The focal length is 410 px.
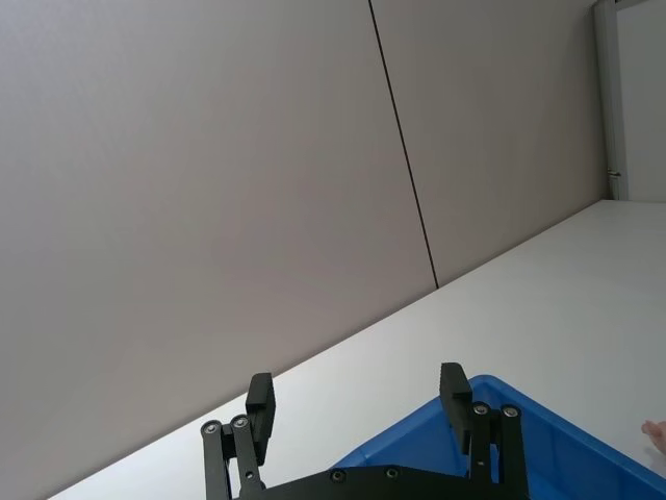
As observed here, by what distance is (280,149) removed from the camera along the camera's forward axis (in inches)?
20.04

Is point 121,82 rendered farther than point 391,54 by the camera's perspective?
No

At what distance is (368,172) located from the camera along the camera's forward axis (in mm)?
569

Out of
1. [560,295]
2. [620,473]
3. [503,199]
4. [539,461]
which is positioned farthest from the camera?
[503,199]

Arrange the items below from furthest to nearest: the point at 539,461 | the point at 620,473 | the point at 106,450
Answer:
the point at 106,450, the point at 539,461, the point at 620,473

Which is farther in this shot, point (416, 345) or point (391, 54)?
point (391, 54)

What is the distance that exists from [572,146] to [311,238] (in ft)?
1.71

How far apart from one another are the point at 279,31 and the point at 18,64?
26.9 cm

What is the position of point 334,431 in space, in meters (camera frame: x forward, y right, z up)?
(0.420, 0.000, -0.193)

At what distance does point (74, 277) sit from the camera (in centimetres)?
42.4

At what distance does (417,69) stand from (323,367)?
42.8 cm

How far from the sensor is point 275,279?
52.9 centimetres

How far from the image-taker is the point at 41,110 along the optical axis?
397mm

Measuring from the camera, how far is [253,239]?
1.669 feet

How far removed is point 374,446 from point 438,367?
0.20 meters

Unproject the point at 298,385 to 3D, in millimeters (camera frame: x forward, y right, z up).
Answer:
(505, -45, -175)

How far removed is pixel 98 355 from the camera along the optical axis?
44.3 centimetres

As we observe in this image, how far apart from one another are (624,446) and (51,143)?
581 millimetres

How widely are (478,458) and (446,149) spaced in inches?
21.40

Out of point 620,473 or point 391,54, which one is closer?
point 620,473

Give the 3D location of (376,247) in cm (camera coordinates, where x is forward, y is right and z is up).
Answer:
(59.2, 5.9, -0.5)

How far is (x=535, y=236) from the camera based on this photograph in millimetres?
723

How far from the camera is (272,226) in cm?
51.8
